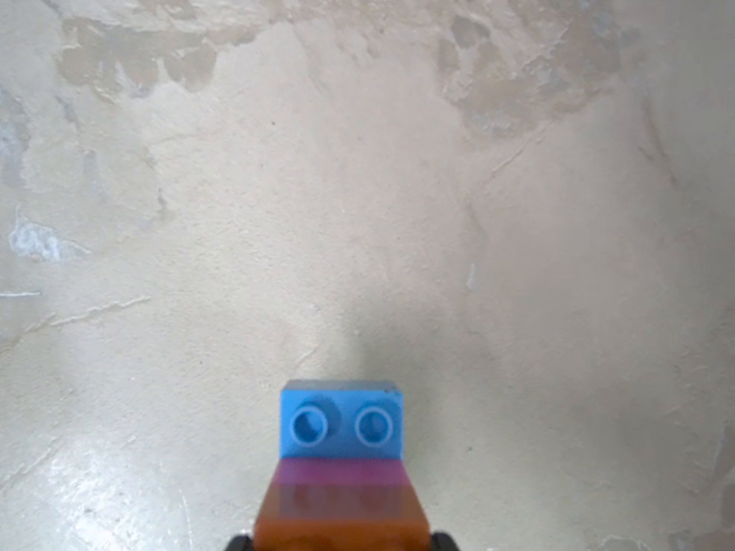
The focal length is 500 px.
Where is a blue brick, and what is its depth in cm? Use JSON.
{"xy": [342, 419], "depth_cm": 12.4}
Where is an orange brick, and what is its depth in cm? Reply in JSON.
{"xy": [342, 524], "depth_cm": 8.5}
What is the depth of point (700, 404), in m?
0.20
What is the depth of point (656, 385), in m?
0.19
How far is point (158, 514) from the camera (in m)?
0.18
